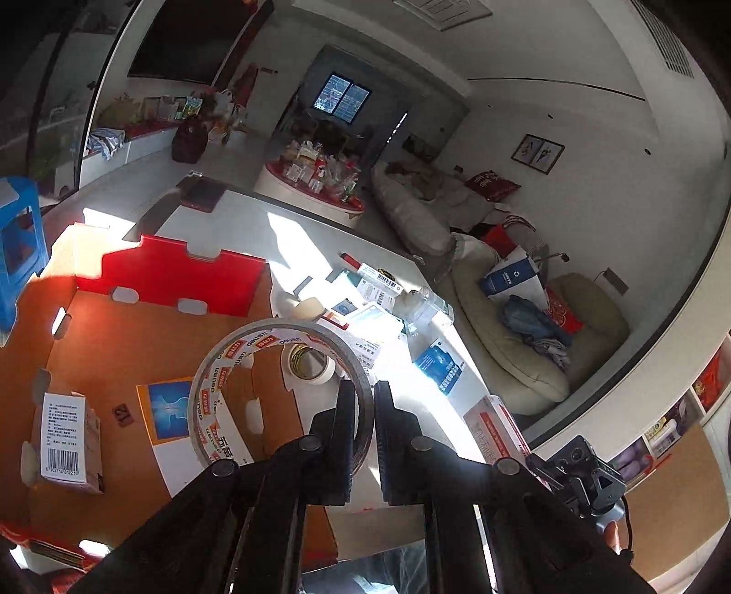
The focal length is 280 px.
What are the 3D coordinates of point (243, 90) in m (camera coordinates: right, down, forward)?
(-1.650, -3.148, 2.739)

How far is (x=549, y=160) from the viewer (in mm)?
2160

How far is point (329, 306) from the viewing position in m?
0.435

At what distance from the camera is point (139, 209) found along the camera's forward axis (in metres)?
1.157

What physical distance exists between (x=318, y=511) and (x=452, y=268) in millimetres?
1692

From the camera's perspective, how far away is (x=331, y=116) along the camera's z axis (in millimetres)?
4598

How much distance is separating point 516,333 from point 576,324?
61.3 cm

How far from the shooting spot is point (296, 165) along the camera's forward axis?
57.49 inches

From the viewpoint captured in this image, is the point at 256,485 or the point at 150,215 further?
the point at 150,215

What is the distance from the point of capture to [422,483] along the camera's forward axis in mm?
68

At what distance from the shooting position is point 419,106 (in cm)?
415.9

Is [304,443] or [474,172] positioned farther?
[474,172]

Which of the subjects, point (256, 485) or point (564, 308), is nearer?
point (256, 485)

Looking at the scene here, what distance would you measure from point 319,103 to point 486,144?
134.13 inches

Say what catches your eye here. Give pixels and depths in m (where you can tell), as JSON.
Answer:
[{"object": "large clear tape roll", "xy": [229, 365]}, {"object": "blue box", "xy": [440, 365], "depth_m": 0.456}, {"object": "sofa", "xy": [525, 337], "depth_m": 1.126}, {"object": "open red cardboard box", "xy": [173, 274], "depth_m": 0.258}, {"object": "clear container", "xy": [425, 305]}, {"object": "small tape roll", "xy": [308, 363], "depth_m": 0.325}]

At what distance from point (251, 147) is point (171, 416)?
4.025 meters

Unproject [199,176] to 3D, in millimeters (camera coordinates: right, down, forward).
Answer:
(-410, -350, 562)

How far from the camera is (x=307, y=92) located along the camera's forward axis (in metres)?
4.200
